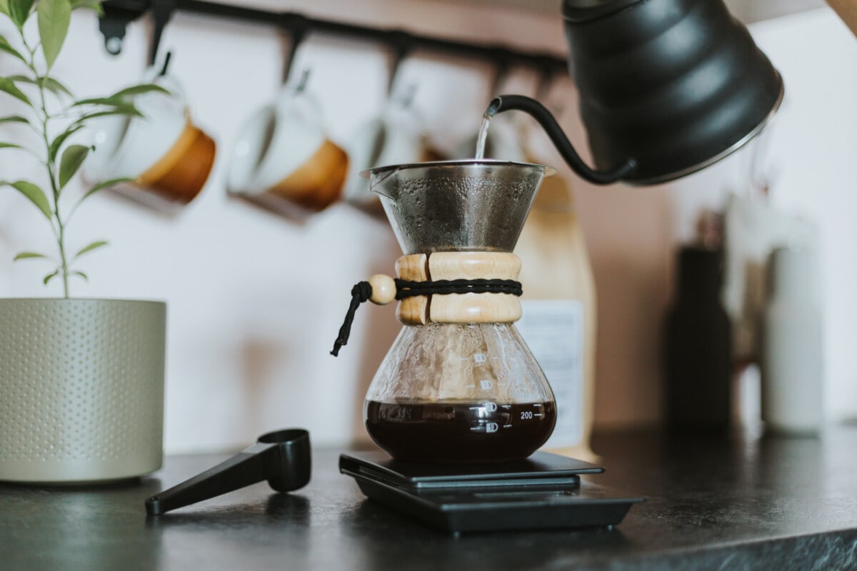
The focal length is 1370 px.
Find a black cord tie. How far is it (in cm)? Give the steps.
Pixel: (423, 289)
Opposite edges: (346, 313), (520, 283)
Size in pixels = √((520 - 346)² + (313 - 283)²) = 177 px
Physical size ≈ 10.3 cm
Distance from the camera = focal length × physical size / size in pixels = 1370 × 10.3 / 177 = 79.7 cm
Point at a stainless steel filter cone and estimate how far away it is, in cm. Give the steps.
Pixel: (458, 204)
Opposite edges: (384, 205), (535, 197)
Size in pixels = √((535 - 384)² + (205 - 197)²) = 151 px
Physical size ≈ 8.9 cm
Distance from the camera = focal length × physical size / size in pixels = 1370 × 8.9 / 151 = 80.7 cm
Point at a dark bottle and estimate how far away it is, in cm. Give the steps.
Pixel: (698, 347)
Opposite edges: (698, 433), (699, 247)
Size in pixels = √((699 - 698)² + (433 - 247)²) = 186 px
Physical size ≈ 17.8 cm
Distance from the camera = focal length × physical size / size in pixels = 1370 × 17.8 / 186 = 131.1 cm
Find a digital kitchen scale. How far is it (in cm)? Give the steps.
Pixel: (488, 492)
Opposite edges: (339, 469), (643, 500)
Size in pixels = √((643 - 339)² + (500 - 469)²) = 306 px
Physical size ≈ 16.7 cm
Distance from the camera = focal length × physical size / size in pixels = 1370 × 16.7 / 306 = 74.8 cm
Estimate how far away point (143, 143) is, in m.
1.02
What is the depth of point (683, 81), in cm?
91.6
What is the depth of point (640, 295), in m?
1.37
